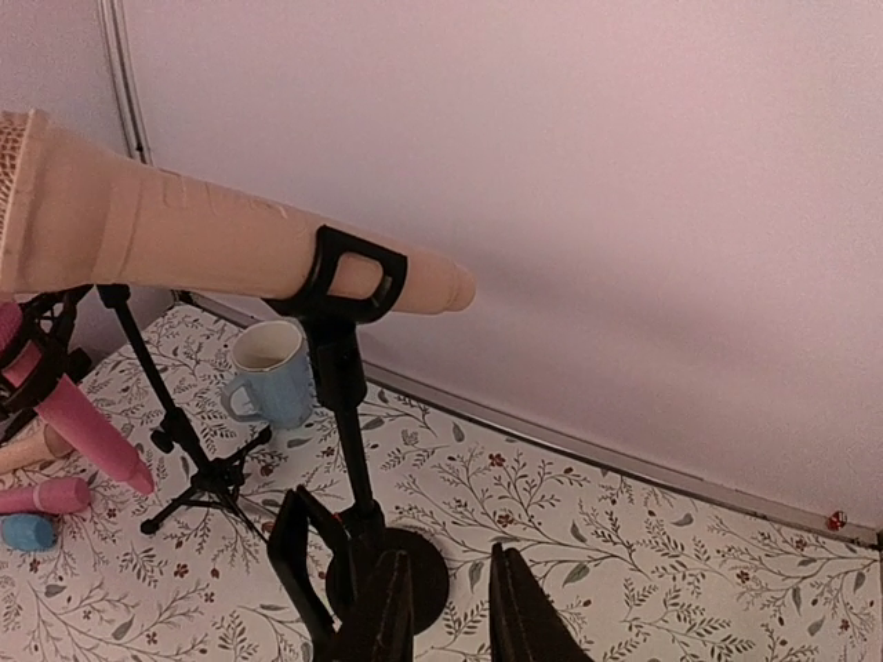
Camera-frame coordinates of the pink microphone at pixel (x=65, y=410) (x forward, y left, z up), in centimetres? (23.1, 24.2, -5.2)
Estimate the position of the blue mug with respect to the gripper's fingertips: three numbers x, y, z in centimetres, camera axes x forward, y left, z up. (38.0, 18.4, -2.0)
